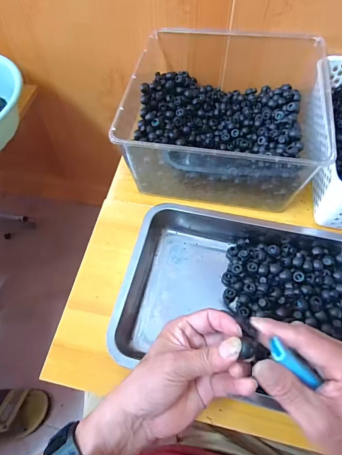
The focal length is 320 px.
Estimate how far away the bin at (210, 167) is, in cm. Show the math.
Edge pixels: (108, 131), (333, 131)
Actual span ~ 38.5 cm
Span in the image = 333 - 108 = 225 px
Distance = focal length * actual span / span in the image = 320 * 38.5 / 225 = 54.8 cm
